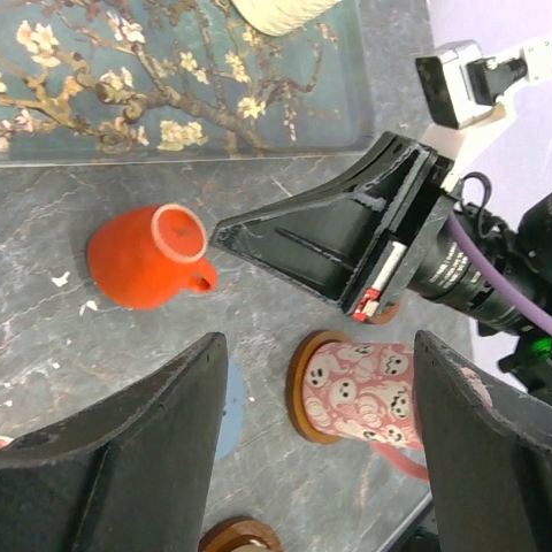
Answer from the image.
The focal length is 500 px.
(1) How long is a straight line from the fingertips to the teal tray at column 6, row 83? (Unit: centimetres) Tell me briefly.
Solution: About 25.7 centimetres.
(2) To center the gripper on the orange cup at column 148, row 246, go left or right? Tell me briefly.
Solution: Confirmed: left.
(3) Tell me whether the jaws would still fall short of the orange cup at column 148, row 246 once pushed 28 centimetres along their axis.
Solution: no
